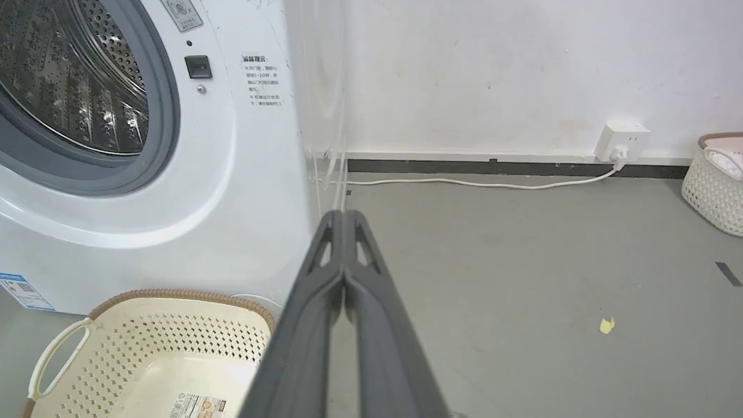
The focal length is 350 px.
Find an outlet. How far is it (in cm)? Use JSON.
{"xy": [623, 134], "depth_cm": 81.1}
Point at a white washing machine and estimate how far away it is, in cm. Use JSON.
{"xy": [118, 75], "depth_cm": 61.8}
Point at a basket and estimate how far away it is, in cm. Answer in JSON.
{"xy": [143, 395], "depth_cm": 54.6}
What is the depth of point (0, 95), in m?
0.47
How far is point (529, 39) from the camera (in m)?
0.74
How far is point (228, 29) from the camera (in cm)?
29.0
